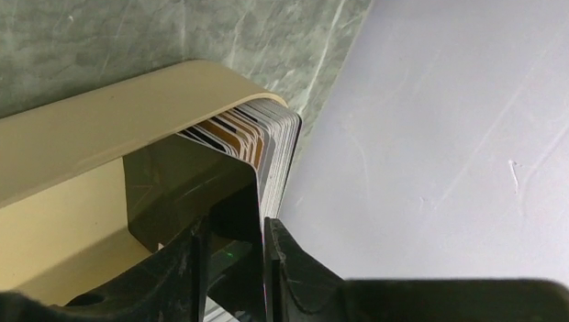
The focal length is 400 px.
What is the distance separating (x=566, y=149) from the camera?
11.34 inches

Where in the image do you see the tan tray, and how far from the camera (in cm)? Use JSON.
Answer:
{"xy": [39, 149], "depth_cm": 11.7}

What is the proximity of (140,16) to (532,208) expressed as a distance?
0.298 metres

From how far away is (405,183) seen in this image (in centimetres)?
35.8

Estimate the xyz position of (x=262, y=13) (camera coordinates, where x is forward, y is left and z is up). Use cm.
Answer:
(20.4, 1.2, 7.5)

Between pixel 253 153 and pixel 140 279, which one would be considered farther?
pixel 253 153

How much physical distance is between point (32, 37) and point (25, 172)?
0.151 feet

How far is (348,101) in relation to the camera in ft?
1.226

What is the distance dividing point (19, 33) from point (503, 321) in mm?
143

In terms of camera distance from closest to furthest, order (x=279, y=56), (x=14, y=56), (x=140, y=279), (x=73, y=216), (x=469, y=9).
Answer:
(x=140, y=279), (x=14, y=56), (x=73, y=216), (x=279, y=56), (x=469, y=9)

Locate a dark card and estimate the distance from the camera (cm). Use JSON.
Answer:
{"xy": [223, 181], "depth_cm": 14.8}

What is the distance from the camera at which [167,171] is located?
161mm

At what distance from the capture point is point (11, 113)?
0.426ft

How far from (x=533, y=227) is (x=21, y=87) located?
33.5 centimetres

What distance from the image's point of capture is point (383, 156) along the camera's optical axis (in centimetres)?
36.6

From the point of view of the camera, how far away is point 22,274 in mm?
161

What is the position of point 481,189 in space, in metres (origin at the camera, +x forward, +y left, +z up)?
(0.324, -0.154, -0.023)

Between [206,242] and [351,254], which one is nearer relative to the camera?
[206,242]

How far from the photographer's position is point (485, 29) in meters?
0.302
